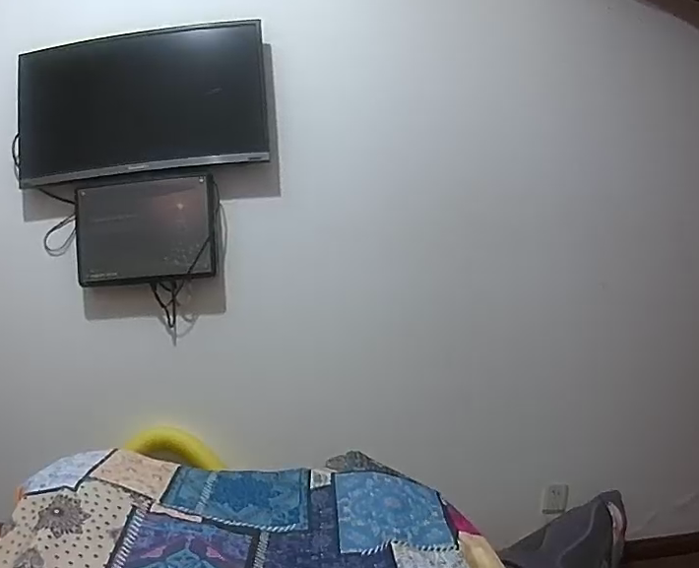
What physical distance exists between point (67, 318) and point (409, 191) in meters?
1.045

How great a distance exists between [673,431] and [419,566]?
144.7 cm

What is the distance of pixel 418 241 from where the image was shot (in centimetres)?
173.4

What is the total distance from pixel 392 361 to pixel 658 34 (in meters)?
1.524

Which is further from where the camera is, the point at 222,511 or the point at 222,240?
the point at 222,240

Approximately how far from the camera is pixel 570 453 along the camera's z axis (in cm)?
178.4

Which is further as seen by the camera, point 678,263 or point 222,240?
point 678,263

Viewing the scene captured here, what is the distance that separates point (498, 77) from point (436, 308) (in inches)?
29.43

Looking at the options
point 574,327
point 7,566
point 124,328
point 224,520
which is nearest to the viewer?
point 7,566

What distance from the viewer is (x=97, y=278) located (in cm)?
156.9

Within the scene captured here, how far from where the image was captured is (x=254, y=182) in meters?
1.690

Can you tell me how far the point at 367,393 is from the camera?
1716 millimetres

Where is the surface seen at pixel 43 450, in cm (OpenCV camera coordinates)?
(-91.3, 47.5, 160.8)

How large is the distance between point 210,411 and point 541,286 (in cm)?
104.6

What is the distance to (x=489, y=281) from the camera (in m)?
1.754

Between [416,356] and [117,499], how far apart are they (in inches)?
40.86

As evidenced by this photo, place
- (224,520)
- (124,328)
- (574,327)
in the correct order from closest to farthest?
(224,520) < (124,328) < (574,327)

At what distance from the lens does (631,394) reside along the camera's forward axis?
1.803 metres

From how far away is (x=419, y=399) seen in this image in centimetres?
173.2

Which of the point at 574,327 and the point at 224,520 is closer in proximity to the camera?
the point at 224,520

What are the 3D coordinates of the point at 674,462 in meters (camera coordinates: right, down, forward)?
(1.149, 0.525, 1.829)

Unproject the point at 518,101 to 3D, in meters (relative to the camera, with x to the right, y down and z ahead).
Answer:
(0.527, -0.575, 1.775)

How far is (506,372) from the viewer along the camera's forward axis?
1.759 metres
